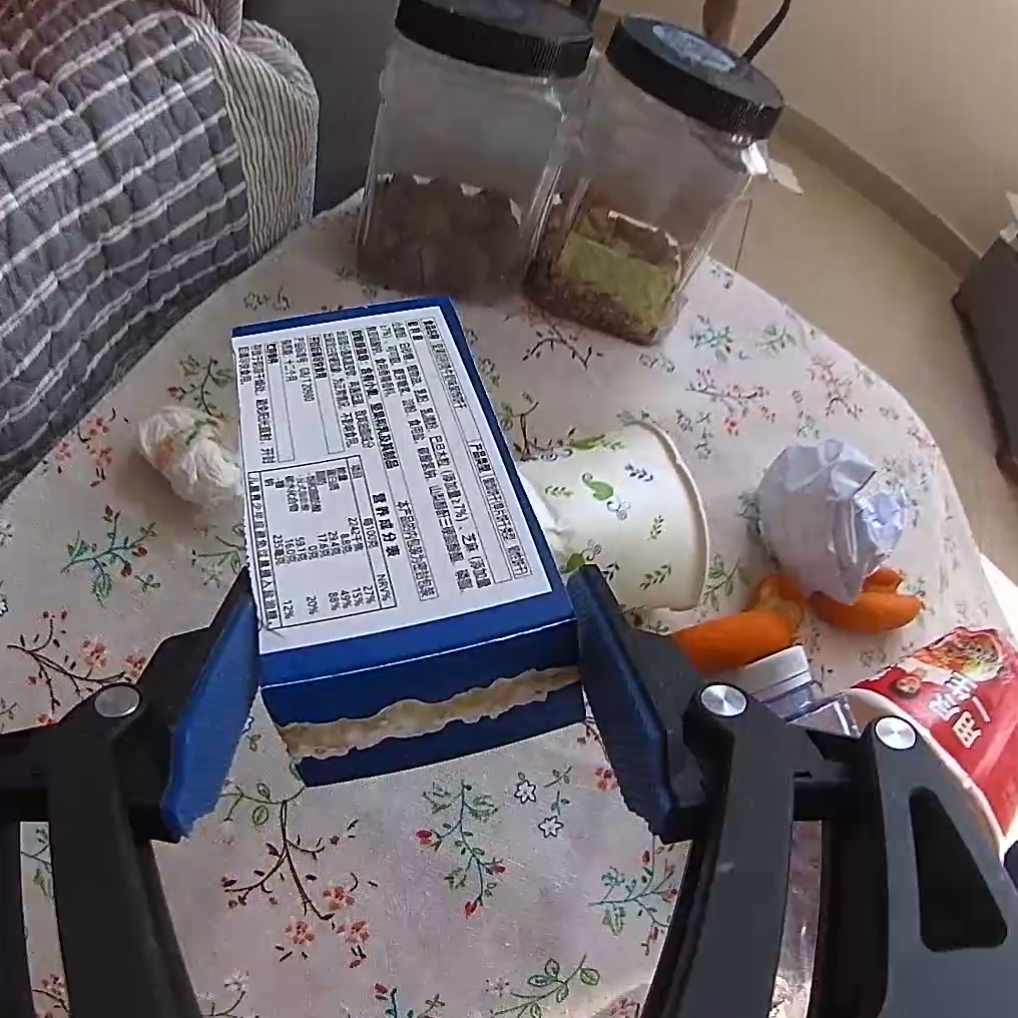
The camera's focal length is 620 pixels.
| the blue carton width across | 5.5 centimeters. |
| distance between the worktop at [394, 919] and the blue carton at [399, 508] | 16.7 centimeters. |
